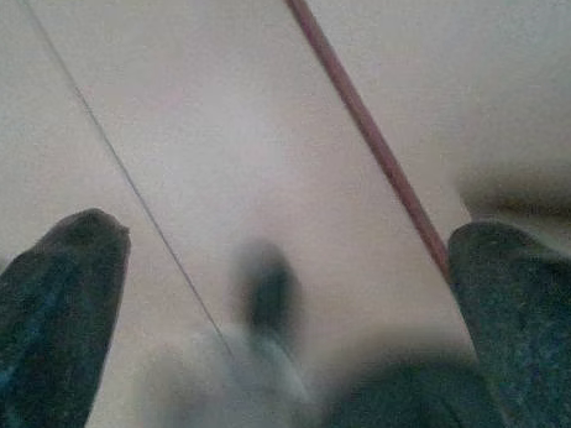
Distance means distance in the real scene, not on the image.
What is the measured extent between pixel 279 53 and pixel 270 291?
32.3 cm

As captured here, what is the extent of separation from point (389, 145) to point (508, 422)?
61.7 centimetres

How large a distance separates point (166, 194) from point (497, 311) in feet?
2.04

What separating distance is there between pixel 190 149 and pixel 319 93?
190 mm

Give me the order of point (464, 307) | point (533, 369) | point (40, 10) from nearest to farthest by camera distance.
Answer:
point (533, 369) < point (464, 307) < point (40, 10)

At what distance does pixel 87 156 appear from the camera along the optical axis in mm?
667

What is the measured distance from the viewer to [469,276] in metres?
0.09

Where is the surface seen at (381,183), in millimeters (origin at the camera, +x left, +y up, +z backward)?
(-129, 42, -677)

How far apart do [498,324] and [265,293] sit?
0.60 metres

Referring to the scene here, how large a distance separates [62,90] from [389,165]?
459 millimetres

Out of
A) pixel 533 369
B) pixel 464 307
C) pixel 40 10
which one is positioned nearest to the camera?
pixel 533 369

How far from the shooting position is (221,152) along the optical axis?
669mm

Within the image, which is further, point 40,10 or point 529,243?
point 40,10

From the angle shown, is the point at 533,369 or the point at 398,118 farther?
the point at 398,118

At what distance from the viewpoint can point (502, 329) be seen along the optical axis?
81 millimetres

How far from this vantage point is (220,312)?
0.67 m

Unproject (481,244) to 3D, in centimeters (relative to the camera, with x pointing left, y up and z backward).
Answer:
(-3.5, -0.5, -9.0)

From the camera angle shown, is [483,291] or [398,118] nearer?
[483,291]

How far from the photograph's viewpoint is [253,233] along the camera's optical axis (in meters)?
0.67

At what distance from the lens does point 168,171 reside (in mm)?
668

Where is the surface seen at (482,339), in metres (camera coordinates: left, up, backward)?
(-0.034, -0.022, -0.088)

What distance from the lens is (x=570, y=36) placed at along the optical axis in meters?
0.69

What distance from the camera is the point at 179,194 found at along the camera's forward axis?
0.67 m
